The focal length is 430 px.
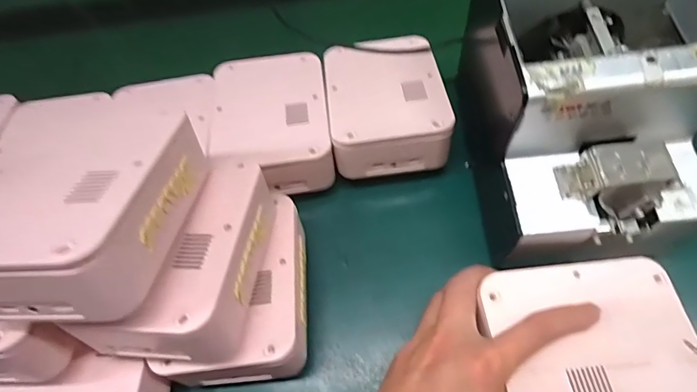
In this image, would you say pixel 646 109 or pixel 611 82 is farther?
pixel 646 109

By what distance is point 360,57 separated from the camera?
1.277 ft

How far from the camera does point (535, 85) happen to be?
239 millimetres

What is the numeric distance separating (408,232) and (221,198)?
6.46 inches

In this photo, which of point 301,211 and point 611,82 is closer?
point 611,82

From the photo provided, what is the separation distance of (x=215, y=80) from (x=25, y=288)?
0.248 metres

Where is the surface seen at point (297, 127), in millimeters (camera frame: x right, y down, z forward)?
(-41, -56, 350)

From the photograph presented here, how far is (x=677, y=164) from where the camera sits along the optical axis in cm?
28.0

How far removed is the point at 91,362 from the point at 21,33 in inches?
19.72

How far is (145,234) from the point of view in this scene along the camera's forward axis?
0.712 ft

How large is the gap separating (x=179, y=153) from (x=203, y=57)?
0.440 meters

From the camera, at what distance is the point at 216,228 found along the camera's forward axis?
263 millimetres

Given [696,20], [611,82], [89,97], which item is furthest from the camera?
[89,97]

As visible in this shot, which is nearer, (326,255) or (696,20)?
(696,20)

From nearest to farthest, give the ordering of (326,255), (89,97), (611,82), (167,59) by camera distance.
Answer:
(611,82) → (326,255) → (89,97) → (167,59)

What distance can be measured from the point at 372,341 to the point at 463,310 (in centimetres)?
8.9

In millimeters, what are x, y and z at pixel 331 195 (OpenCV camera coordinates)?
(-15, 0, 381)

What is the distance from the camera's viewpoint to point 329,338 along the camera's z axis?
33.2cm

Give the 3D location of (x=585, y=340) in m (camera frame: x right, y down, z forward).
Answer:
(0.144, 0.088, 0.264)

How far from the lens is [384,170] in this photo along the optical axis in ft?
1.197

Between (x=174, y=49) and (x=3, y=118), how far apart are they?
0.885ft

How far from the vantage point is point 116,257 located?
0.666 feet

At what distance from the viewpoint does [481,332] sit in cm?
27.0
